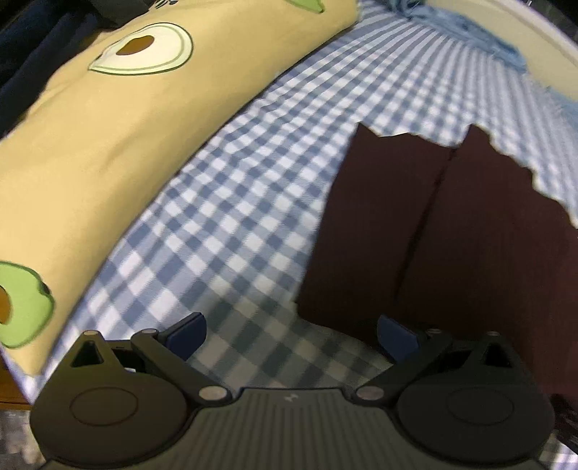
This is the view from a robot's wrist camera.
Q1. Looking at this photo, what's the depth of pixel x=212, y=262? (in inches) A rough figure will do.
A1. 9 inches

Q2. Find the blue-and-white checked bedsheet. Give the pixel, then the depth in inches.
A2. x=231, y=224, 9 inches

